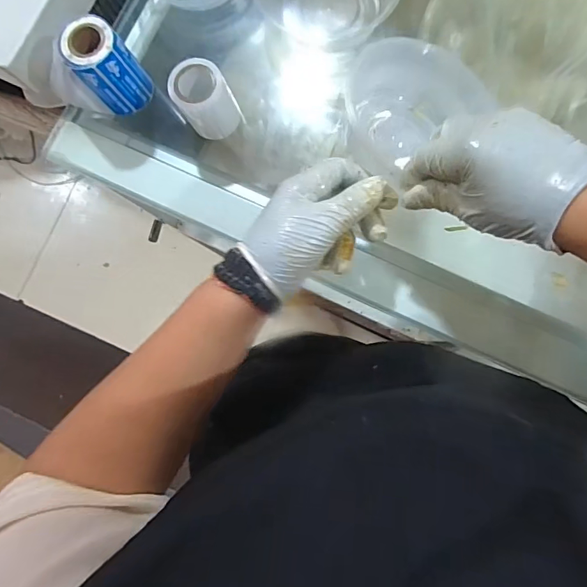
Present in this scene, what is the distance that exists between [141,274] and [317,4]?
1.20 m

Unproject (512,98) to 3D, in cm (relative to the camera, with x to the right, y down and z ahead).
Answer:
(28.5, -25.5, 55.4)

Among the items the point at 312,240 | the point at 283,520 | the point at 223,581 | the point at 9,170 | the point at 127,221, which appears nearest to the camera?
the point at 223,581

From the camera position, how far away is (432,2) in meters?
0.55

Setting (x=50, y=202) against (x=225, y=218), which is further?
(x=50, y=202)

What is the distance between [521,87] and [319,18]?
0.934 feet

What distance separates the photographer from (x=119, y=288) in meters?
1.53

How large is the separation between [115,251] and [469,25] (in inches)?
49.88

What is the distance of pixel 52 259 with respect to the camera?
1.57 metres

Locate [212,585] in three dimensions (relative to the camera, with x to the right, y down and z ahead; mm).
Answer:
(-31, 116, 197)

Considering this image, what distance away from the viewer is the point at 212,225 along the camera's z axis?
0.45m

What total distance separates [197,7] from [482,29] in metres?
0.35

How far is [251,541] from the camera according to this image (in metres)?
0.21

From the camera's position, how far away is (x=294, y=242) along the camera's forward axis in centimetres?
32.3

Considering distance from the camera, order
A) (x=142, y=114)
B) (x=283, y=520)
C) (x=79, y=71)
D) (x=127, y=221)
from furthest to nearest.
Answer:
(x=127, y=221), (x=142, y=114), (x=79, y=71), (x=283, y=520)

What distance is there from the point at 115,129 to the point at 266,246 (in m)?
0.26

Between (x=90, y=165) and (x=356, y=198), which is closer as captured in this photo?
(x=356, y=198)

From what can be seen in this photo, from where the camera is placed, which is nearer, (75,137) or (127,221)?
(75,137)

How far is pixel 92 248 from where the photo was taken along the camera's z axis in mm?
1537

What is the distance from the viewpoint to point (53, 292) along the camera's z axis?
62.10 inches

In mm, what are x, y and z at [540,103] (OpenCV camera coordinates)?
(315, -243, 542)

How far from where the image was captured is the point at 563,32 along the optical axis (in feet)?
1.75

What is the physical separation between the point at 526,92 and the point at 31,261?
1540 millimetres
